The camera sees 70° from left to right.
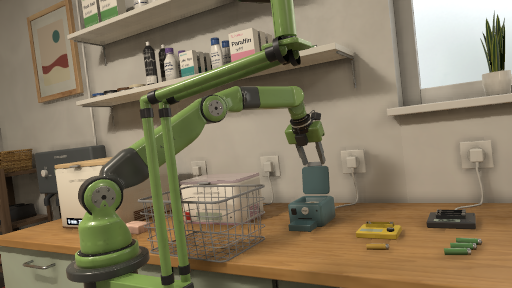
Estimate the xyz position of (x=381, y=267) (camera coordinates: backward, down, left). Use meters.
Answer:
(-0.737, 0.248, -0.252)

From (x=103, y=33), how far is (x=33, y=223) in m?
1.477

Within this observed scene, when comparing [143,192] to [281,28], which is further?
[143,192]

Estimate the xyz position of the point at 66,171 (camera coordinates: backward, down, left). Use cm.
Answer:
(-141.7, 10.6, 73.1)

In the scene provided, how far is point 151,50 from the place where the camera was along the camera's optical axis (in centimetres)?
155.8

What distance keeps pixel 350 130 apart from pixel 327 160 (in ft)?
0.466

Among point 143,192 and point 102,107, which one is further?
point 102,107

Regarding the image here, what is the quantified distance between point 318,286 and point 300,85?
2.667 feet

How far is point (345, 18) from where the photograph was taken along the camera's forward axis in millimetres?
1292

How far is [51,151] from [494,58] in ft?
7.059

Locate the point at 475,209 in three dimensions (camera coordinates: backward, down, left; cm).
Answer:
(-106.9, 19.1, -63.9)

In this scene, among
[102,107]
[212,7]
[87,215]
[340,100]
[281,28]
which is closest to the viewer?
[281,28]

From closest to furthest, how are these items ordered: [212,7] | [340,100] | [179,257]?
1. [179,257]
2. [340,100]
3. [212,7]

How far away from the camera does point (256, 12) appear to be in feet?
4.809

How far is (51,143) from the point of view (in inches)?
88.91

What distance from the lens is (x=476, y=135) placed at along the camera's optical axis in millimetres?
1124

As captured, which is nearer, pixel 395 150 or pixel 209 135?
pixel 395 150

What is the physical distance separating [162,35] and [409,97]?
1.125m

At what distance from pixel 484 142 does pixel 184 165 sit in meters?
1.205

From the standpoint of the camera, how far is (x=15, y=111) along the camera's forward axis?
243.2 cm

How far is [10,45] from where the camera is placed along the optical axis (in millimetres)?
2390

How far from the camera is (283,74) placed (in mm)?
1431

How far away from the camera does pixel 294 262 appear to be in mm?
819
